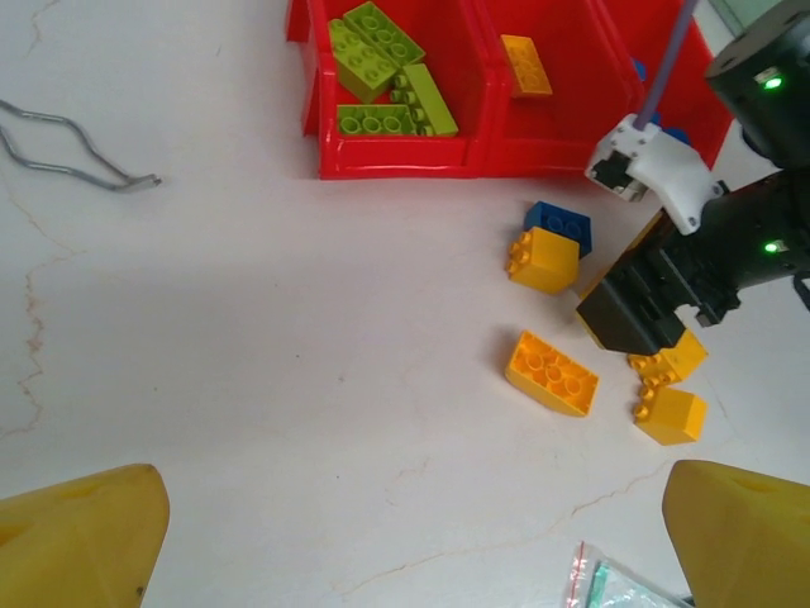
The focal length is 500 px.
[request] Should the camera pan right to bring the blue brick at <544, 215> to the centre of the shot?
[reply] Yes.
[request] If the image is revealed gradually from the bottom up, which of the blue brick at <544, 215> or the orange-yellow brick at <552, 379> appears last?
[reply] The blue brick.
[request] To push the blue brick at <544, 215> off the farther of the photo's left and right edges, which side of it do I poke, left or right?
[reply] Right.
